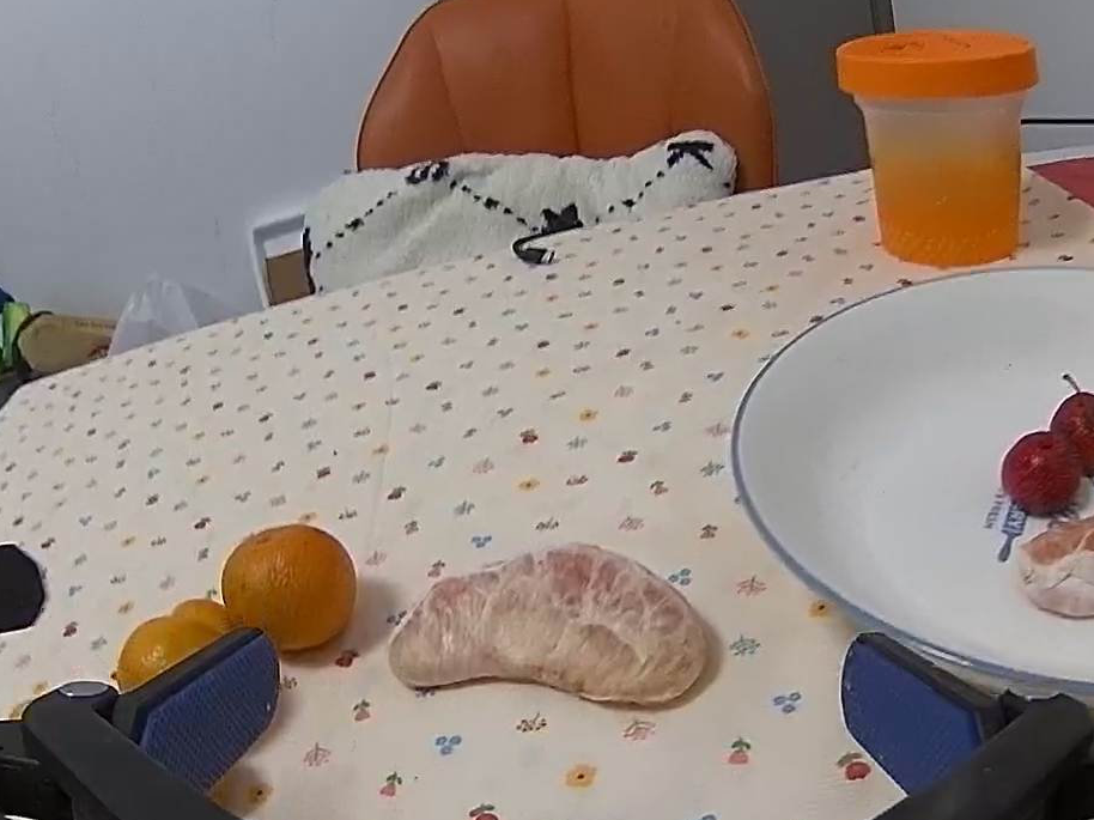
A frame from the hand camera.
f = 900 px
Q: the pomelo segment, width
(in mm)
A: 41
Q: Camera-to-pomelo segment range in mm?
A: 238
